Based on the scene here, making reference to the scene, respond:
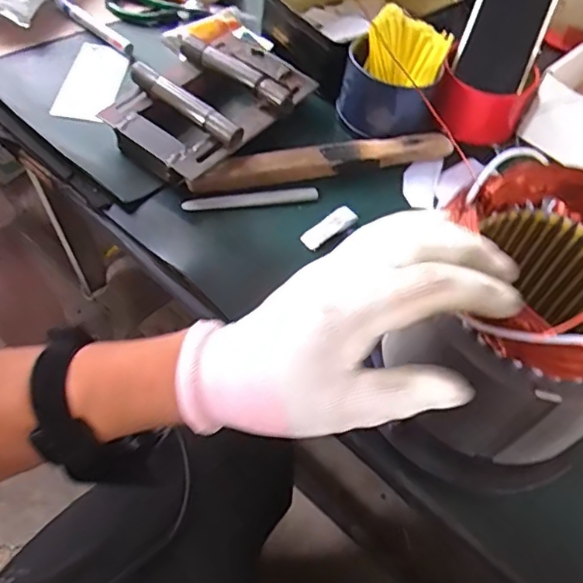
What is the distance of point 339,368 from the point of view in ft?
0.86

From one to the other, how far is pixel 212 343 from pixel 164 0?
60.1 centimetres

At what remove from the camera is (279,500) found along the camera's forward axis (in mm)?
689

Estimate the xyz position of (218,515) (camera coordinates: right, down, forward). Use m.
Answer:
(-0.076, 0.233, 0.586)

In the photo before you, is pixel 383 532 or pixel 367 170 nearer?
pixel 367 170

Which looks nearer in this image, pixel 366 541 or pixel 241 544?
pixel 241 544

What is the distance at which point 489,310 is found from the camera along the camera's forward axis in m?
0.26

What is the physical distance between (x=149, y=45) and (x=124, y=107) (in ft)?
0.64

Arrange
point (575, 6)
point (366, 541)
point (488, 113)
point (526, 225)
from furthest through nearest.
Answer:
point (366, 541) > point (575, 6) > point (488, 113) > point (526, 225)

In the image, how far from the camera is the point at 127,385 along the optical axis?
0.30 metres

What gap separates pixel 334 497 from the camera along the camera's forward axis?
1.09m

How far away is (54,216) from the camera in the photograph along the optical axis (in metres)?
1.25

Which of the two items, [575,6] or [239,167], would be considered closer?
[239,167]

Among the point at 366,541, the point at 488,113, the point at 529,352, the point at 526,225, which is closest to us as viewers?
the point at 529,352

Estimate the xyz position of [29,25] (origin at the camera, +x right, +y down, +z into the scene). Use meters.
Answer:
(-0.322, -0.326, 0.682)

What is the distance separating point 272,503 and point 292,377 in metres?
0.46

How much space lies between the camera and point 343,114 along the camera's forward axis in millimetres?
645

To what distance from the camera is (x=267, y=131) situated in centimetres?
57.9

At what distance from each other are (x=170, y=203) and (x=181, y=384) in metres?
0.30

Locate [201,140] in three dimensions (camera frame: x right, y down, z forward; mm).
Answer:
(-90, -150, 556)

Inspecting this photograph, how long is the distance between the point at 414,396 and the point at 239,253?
12.60 inches

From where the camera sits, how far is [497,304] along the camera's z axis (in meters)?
0.26

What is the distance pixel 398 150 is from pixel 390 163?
0.02 metres
